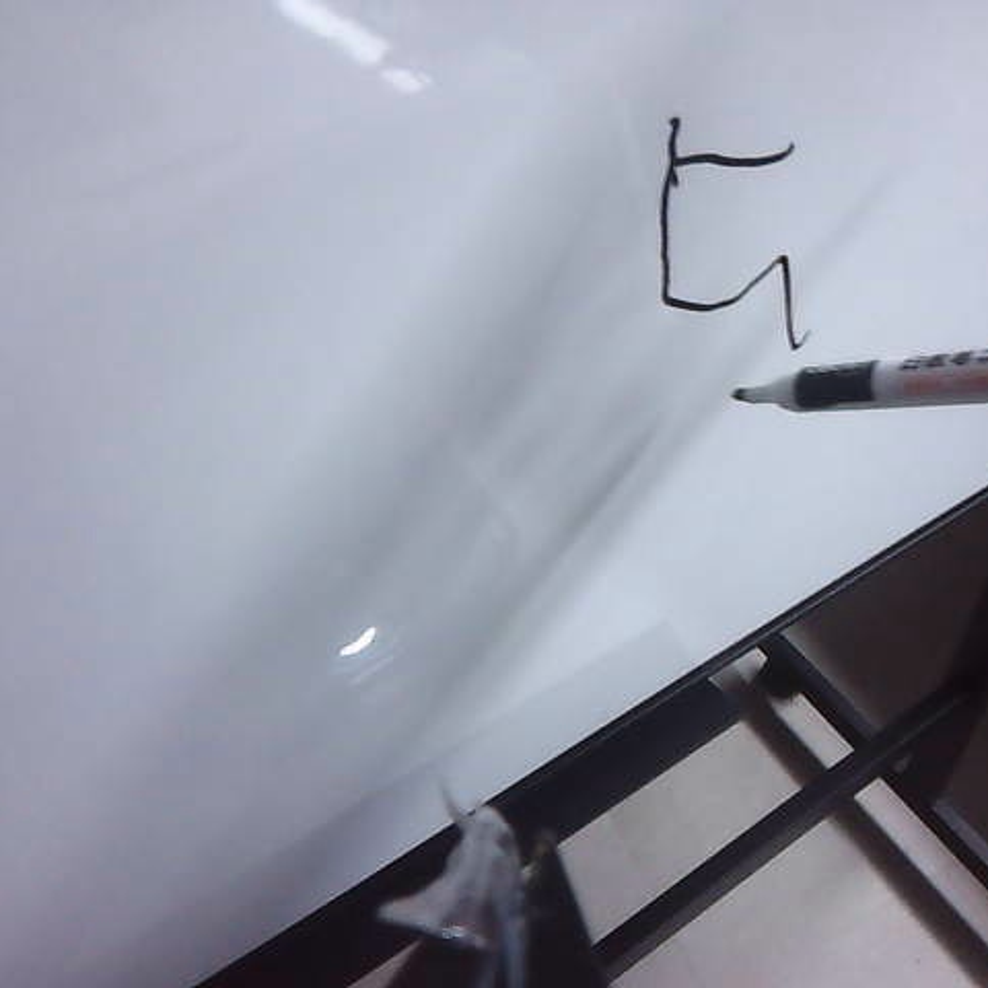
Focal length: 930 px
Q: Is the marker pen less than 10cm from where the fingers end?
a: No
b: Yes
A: a
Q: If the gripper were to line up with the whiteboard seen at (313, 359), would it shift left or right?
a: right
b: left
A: b
